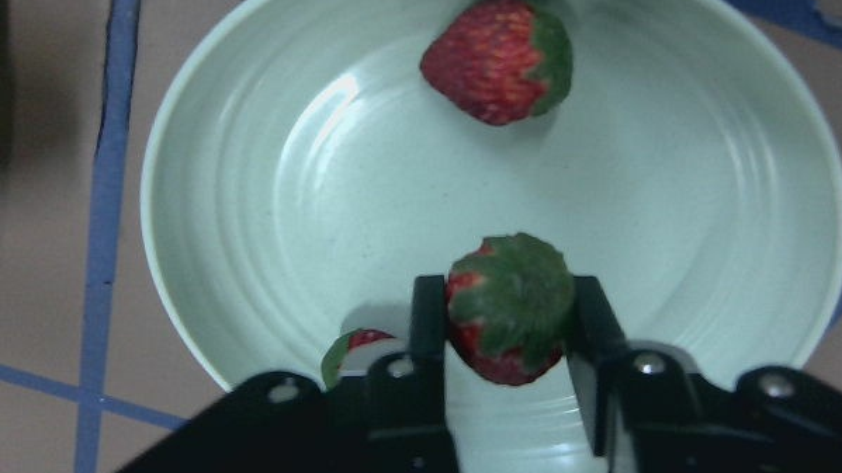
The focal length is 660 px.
### Please estimate the fingertips' distance from the strawberry. [millimeters] Digits only.
30

